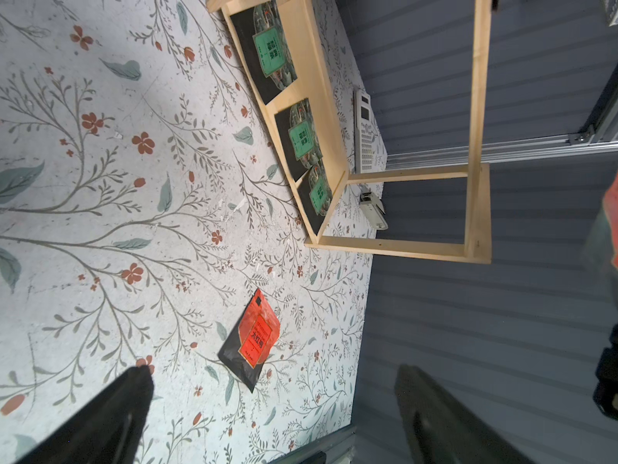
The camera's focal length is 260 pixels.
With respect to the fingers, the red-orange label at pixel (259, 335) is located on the left.
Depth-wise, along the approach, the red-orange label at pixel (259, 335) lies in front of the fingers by 17.2 centimetres.
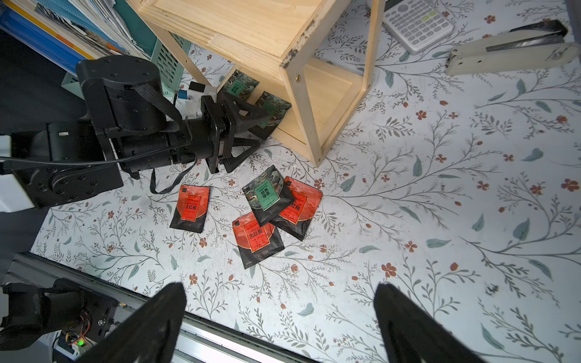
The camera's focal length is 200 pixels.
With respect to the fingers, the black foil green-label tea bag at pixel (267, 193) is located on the left.
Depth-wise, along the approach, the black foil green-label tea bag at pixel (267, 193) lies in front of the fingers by 27.5 centimetres.
